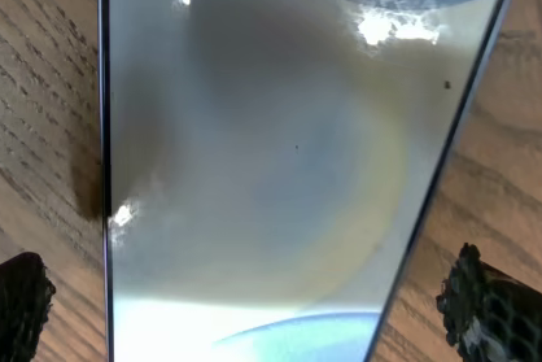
Does the phone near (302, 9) sit on the left-hand side of the gripper in this picture? True or false?
=> False.
In the tool frame, where vertically is the phone compared with the gripper's line of pointing? Measure in cm.
=> 5.6cm up.
What's the approach distance from the fingertips to the phone? Measure in cm.
=> 1.7cm.
